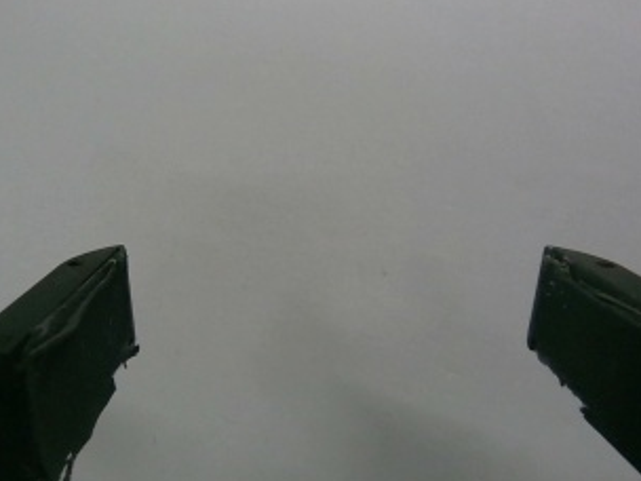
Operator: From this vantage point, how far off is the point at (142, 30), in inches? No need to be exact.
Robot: 9 in
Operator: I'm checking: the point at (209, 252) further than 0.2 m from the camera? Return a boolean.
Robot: False
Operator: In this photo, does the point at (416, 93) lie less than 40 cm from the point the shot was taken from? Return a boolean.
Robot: True
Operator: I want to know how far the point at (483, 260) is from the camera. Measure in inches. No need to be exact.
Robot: 7 in
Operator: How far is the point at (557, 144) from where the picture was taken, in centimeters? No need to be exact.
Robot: 21 cm
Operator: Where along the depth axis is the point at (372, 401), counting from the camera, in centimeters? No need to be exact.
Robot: 14 cm
